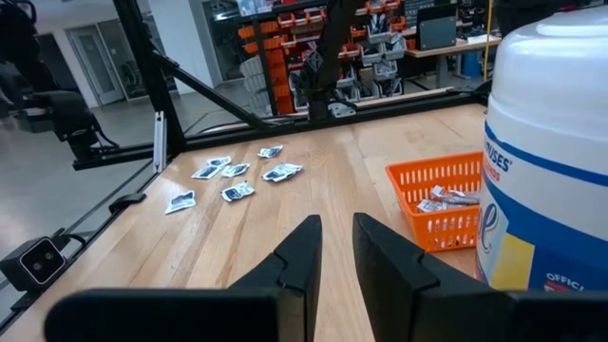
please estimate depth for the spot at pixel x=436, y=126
Estimated at 0.62 metres.
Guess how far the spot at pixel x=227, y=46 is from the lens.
About 4.60 metres.
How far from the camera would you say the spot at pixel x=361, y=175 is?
About 0.49 metres.
